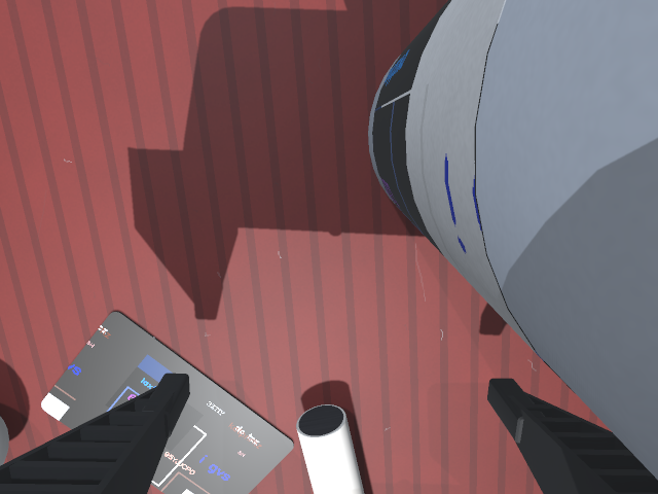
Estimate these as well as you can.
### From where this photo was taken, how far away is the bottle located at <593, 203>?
From the viewpoint of this photo, the bottle located at <593, 203> is 2.2 cm away.

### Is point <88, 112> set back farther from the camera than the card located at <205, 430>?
no

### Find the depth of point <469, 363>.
Looking through the camera, point <469, 363> is about 16.0 cm away.

